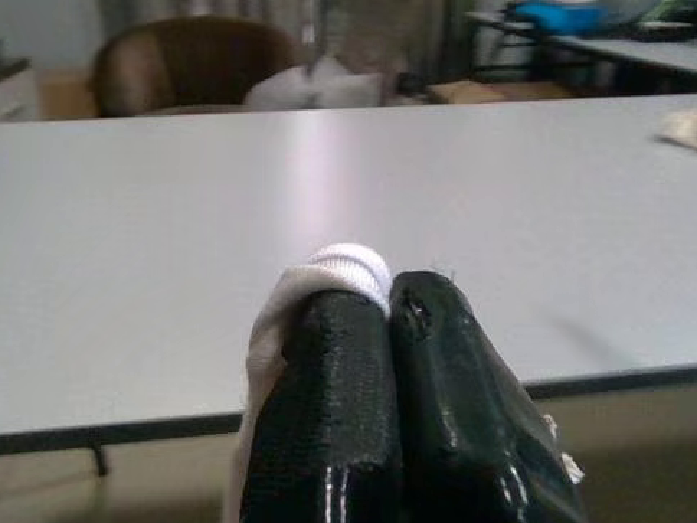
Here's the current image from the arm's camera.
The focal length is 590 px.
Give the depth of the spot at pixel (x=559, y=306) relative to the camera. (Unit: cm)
41.0 centimetres
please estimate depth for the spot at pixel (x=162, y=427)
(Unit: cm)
31.5 centimetres
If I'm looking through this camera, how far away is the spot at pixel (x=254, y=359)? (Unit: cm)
8.7 centimetres
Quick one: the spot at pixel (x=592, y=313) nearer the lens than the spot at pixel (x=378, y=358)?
no
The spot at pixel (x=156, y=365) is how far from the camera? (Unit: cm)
35.5 centimetres
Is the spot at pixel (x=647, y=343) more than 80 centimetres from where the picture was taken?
no
